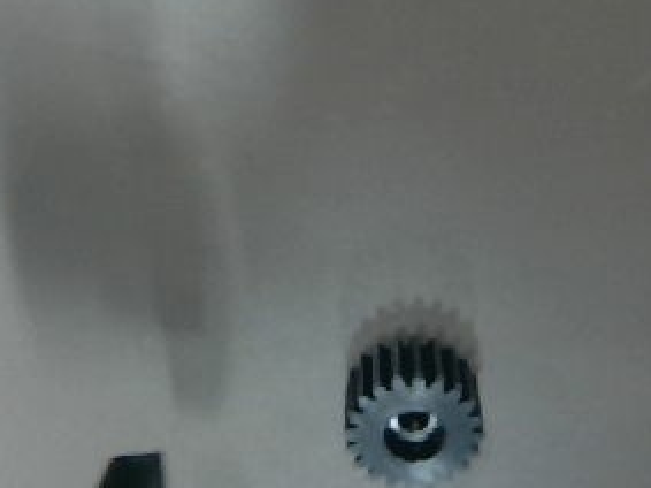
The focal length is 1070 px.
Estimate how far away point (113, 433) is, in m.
0.18
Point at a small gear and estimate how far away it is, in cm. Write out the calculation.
Pixel: (412, 410)
Edge pixels: (414, 339), (414, 484)
Span in pixels = 484 - 339 = 145 px
Real span: about 2.2 cm
Depth = focal length * real span / span in pixels = 1070 * 2.2 / 145 = 16.2 cm
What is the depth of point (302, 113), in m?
0.16
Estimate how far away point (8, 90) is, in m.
0.16
